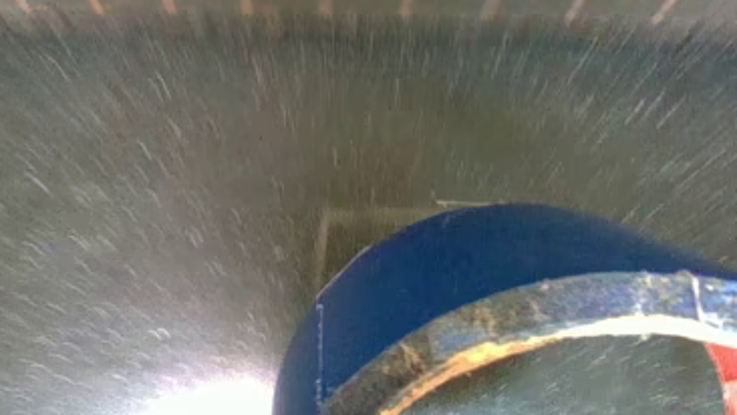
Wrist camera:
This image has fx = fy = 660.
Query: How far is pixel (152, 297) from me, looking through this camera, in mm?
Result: I'd estimate 217mm.
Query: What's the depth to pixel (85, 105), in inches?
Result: Depth: 9.0in.
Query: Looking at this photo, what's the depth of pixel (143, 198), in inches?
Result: That's 8.8in.
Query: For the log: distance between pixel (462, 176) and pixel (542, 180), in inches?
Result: Around 1.0in.
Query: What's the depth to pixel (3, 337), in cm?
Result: 21.4cm or so.
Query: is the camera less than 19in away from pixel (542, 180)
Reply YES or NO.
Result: YES
